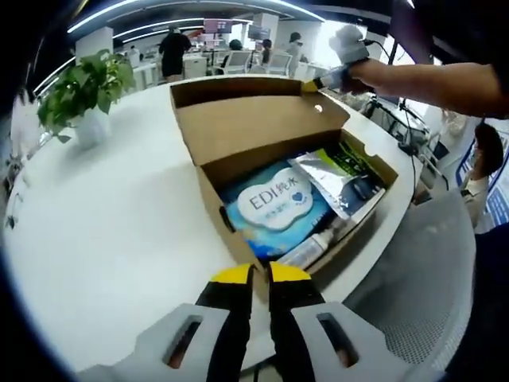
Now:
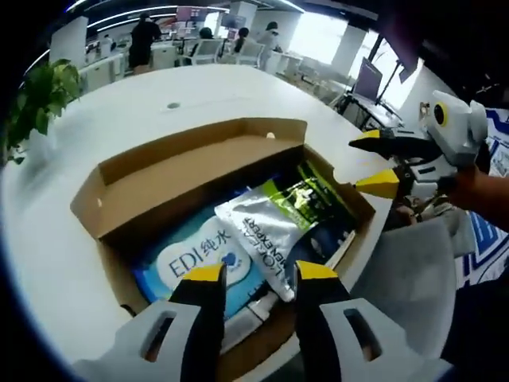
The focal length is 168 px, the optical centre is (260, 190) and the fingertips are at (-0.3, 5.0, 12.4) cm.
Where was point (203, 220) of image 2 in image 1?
[275, 170]
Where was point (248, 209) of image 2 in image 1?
[309, 163]
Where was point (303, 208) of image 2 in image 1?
[346, 167]
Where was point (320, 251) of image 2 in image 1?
[362, 194]
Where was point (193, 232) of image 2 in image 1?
[269, 178]
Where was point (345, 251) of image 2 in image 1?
[379, 198]
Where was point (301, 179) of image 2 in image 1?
[342, 151]
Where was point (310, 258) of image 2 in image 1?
[355, 196]
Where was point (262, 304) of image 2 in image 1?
[322, 237]
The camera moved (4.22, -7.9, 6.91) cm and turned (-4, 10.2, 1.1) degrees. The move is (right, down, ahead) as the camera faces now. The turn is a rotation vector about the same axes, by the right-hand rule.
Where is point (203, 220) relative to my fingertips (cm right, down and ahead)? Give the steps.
Match in image 1: (275, 170)
Lens distortion: small
Without the rotation = (275, 170) rotated by (4, -10.2, -1.1) degrees = (244, 158)
Shift in y = 158 - 220 = -62 px
Pixels from centre = 158 - 190 = -32 px
Depth = (focal length * move down - pixels from centre * move ahead) / shift = (168 * (-7.9) - (-32) * 6.91) / (-62) = (-1327.2 - (-221.12)) / (-62) = -1106.08 / (-62) = 17.8 cm
Right of the camera ≈ -6.4 cm
Down from the camera ≈ 3.3 cm
From the fingertips = (right, down, depth) - fingertips = (-6.4, 3.3, 17.8) - (-0.3, 5.0, 12.4) = (-6.1, -1.7, 5.4) cm
Is that point where the fingertips would close? no
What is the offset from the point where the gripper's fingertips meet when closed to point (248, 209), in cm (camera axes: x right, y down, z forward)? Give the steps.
Match in image 1: (309, 163)
Lens distortion: small
Without the rotation = (309, 163) rotated by (4, -10.2, -1.1) degrees = (278, 151)
Shift in y = 151 - 209 = -58 px
Pixels from centre = 151 - 190 = -39 px
Depth = (focal length * move down - pixels from centre * move ahead) / shift = (168 * (-7.9) - (-39) * 6.91) / (-58) = (-1327.2 - (-269.49)) / (-58) = -1057.71 / (-58) = 18.2 cm
Right of the camera = (x - centre x) * depth / focal length = (248 - 260) * 18.2 / 168 = -1.3 cm
Down from the camera = (y - centre y) * depth / focal length = (209 - 190) * 18.2 / 168 = 2.1 cm
From the fingertips = (right, down, depth) - fingertips = (-1.3, 2.1, 18.2) - (-0.3, 5.0, 12.4) = (-1.0, -2.9, 5.8) cm
Is that point where the fingertips would close? no
